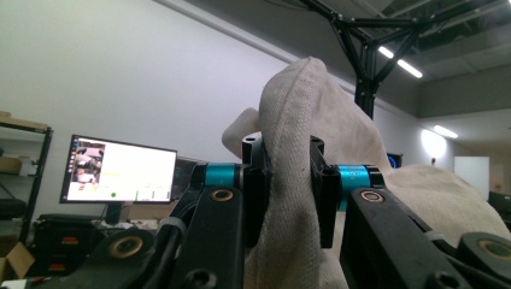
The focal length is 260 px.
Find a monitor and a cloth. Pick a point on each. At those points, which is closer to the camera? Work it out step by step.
Monitor: at (119, 171), depth ≈ 153.5 cm
Cloth: at (288, 107), depth ≈ 11.4 cm
Compare the depths: 11.4 < 153.5
Answer: cloth
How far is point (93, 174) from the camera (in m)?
1.439
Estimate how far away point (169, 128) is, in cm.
299.4
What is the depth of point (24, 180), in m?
2.393
